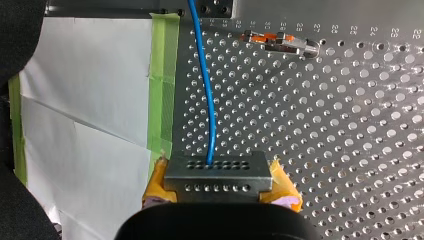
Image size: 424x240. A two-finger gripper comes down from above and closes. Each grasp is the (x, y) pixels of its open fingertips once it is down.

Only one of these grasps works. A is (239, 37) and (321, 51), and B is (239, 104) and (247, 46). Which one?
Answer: A

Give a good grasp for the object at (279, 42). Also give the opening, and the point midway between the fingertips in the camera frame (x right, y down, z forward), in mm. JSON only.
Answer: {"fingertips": [[275, 60], [281, 21]], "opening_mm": 30, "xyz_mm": [52, -70, 241]}

